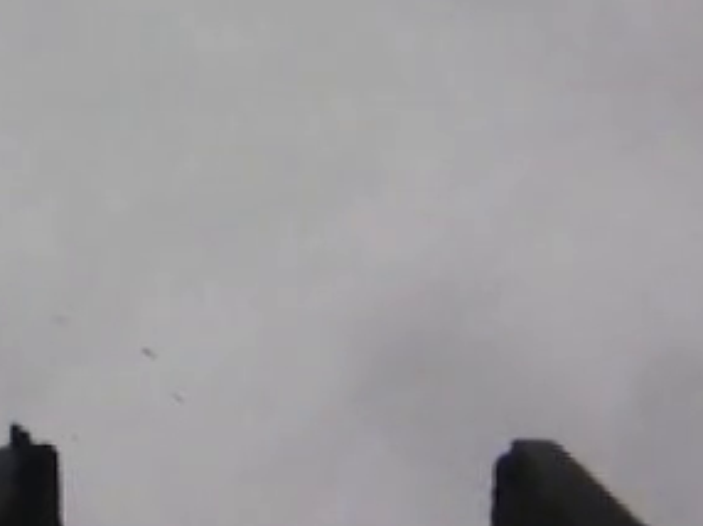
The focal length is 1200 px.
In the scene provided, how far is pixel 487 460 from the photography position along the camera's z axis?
0.993ft

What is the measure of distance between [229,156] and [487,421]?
9.5 centimetres

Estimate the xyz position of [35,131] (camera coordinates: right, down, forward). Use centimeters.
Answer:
(-8.6, -3.6, 32.0)

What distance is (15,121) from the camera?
32.1cm

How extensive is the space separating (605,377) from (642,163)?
0.054 meters

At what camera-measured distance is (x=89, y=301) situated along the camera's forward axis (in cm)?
31.4

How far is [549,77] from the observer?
1.021 feet

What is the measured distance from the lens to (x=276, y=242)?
31.2 cm

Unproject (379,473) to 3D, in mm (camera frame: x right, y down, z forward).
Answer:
(7, 52, 304)

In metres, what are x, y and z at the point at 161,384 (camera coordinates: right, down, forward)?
(-0.049, 0.031, 0.310)

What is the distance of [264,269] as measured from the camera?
12.25 inches

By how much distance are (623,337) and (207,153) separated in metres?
0.115

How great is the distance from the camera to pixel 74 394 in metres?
0.311

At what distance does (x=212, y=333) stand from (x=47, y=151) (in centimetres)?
6.8

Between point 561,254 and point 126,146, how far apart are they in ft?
0.385

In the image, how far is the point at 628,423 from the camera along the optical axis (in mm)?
301

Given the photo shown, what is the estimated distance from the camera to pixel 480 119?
311 millimetres
